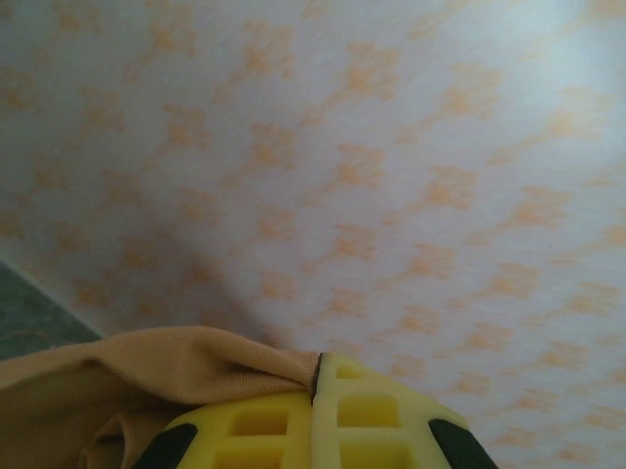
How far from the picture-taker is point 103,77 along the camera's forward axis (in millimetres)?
391

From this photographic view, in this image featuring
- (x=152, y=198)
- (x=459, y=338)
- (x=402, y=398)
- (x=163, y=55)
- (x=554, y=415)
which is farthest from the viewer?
(x=554, y=415)

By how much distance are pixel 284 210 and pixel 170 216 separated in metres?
0.14

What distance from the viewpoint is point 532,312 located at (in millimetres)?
461

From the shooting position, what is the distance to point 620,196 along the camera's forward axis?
37.4 centimetres

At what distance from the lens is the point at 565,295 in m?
0.44

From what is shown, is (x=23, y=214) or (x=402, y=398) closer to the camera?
(x=402, y=398)

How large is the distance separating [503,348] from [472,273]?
131 mm

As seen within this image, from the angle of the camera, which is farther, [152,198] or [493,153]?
[152,198]

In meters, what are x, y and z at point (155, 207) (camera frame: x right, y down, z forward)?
(-0.186, -0.034, 0.467)

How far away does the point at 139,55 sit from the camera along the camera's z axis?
14.72 inches

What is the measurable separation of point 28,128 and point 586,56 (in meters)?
0.56

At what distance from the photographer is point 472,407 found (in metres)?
0.57

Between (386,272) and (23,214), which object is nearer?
(386,272)

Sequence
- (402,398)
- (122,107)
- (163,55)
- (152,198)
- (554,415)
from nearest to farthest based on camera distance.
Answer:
1. (402,398)
2. (163,55)
3. (122,107)
4. (152,198)
5. (554,415)

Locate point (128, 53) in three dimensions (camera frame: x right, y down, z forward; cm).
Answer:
(-17.7, -17.9, 37.5)

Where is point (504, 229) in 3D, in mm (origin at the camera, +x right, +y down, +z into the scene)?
(211, -7, 411)

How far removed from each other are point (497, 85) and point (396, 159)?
10.9 centimetres

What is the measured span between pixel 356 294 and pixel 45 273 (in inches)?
17.49

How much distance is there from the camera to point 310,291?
49.9cm

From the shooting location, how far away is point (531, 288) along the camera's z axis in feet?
1.46

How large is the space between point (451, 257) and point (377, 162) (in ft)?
0.47

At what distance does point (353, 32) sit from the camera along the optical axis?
33.6cm
